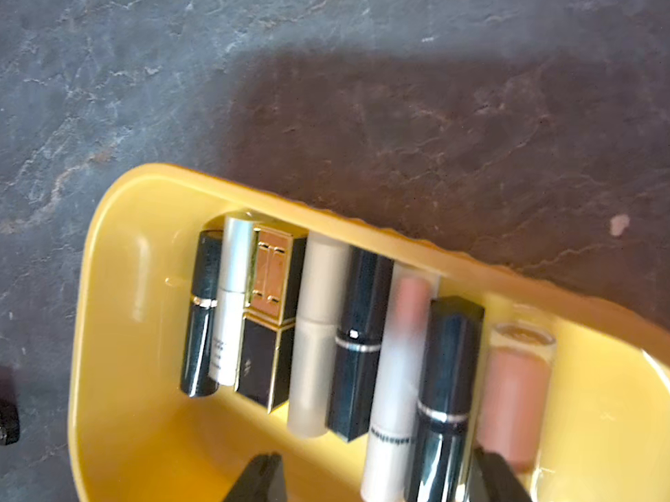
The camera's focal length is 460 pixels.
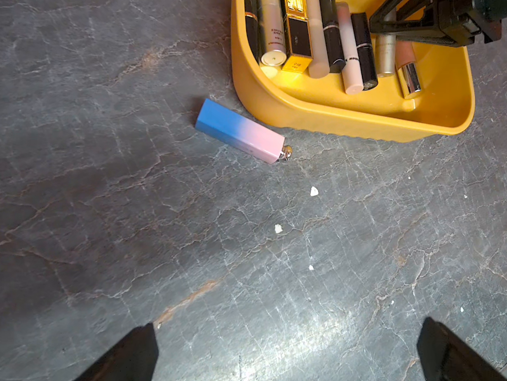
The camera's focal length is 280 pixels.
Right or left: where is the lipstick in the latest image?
Right.
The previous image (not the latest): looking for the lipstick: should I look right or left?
Right.
